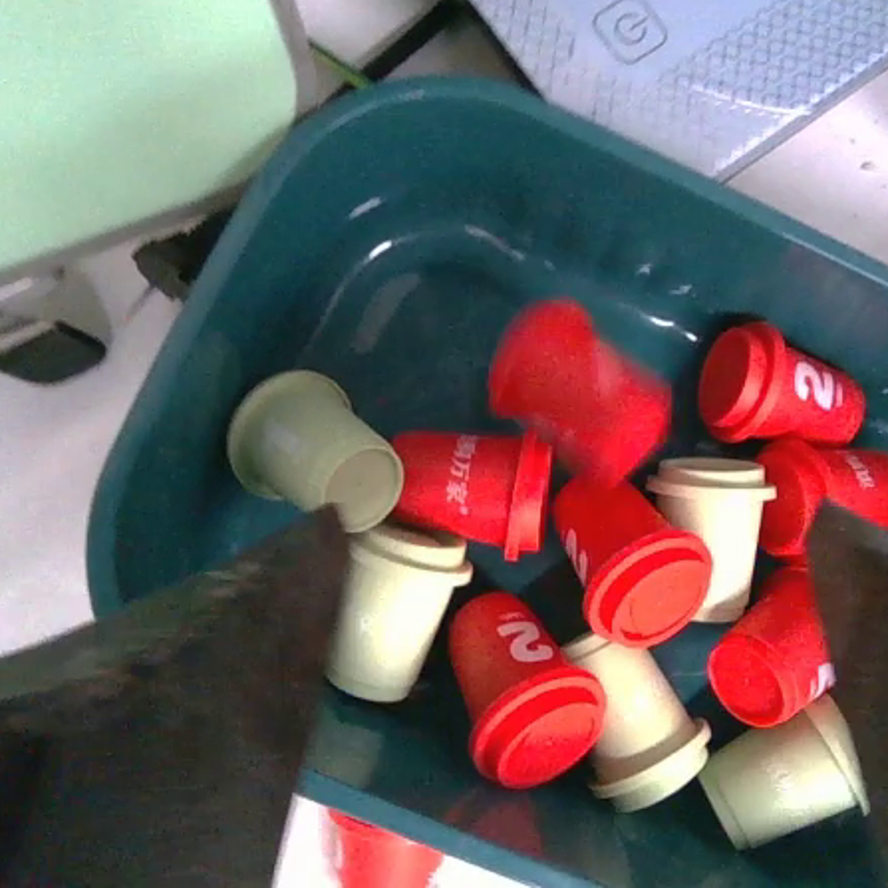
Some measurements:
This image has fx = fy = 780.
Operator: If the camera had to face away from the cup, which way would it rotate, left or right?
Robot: right
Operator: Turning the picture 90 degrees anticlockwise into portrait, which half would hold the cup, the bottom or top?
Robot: bottom
